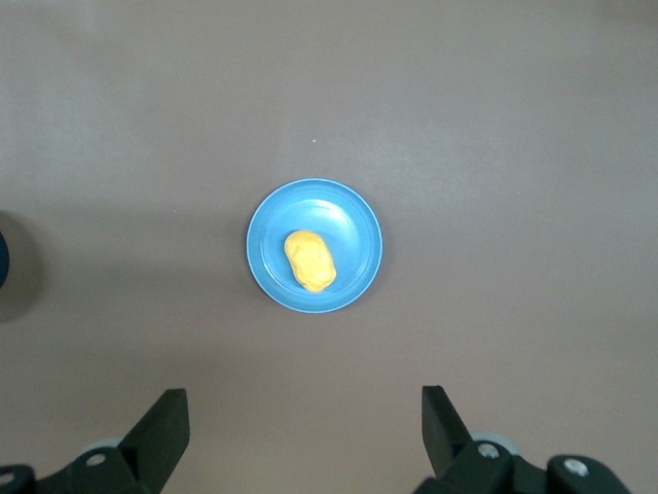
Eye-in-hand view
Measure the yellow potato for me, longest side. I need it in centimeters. 9.0 cm
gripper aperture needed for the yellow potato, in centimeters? 5.6 cm
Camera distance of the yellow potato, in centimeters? 55.2 cm
